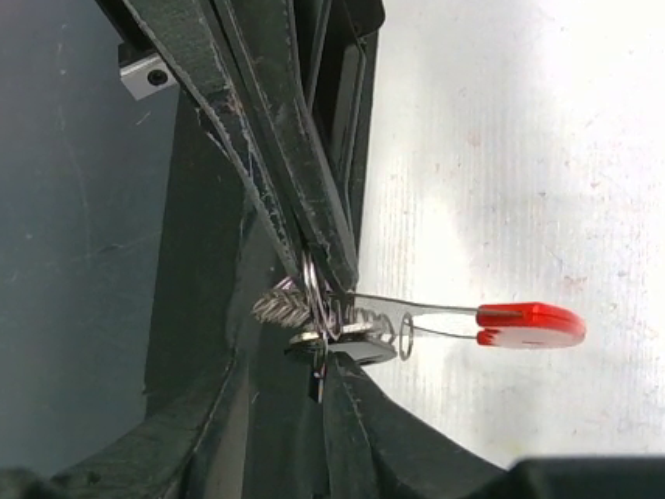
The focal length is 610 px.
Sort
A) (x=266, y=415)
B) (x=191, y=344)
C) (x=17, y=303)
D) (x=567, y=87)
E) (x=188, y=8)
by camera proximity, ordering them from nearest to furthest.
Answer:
1. (x=188, y=8)
2. (x=567, y=87)
3. (x=266, y=415)
4. (x=191, y=344)
5. (x=17, y=303)

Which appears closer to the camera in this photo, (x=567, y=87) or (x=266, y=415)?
(x=567, y=87)

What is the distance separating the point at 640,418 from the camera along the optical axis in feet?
1.016

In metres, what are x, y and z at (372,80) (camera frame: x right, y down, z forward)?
(0.025, -0.111, 0.410)

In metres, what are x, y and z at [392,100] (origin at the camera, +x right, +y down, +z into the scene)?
(0.038, -0.095, 0.402)

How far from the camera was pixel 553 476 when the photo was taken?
3.3cm

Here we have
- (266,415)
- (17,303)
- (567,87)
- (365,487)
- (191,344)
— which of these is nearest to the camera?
(365,487)

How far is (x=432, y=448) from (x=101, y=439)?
1.373 feet

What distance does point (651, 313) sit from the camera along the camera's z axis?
318 mm

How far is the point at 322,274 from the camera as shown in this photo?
5.50 inches

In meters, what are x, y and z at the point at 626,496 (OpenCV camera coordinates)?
(0.016, 0.013, 0.033)

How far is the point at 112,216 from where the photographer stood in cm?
47.9

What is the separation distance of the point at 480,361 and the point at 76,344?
310 mm

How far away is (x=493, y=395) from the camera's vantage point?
0.340 metres

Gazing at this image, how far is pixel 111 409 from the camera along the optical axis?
443mm

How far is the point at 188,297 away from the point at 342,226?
0.313 metres

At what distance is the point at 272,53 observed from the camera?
12.6cm

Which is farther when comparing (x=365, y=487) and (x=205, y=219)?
(x=205, y=219)

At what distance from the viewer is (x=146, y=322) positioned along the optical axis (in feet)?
1.456

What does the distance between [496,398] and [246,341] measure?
16.5cm

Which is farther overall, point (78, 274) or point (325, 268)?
point (78, 274)

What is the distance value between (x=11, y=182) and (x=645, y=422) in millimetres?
521

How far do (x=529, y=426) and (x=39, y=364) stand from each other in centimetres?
37.7
